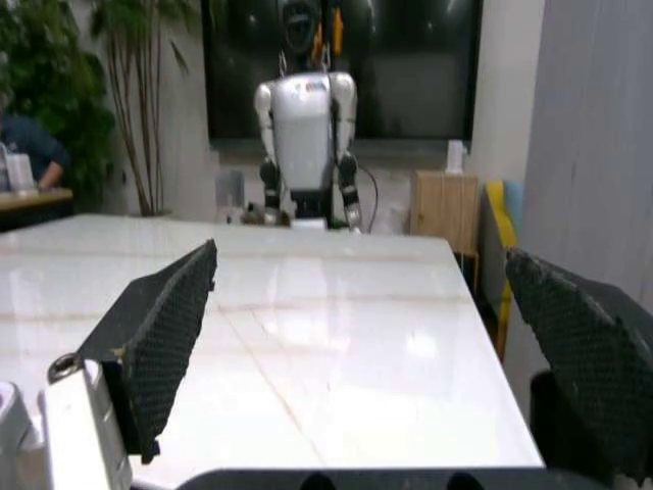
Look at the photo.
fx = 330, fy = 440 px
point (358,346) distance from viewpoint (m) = 0.47
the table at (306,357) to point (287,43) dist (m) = 0.87
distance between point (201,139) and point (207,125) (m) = 0.18
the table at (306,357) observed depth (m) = 0.44
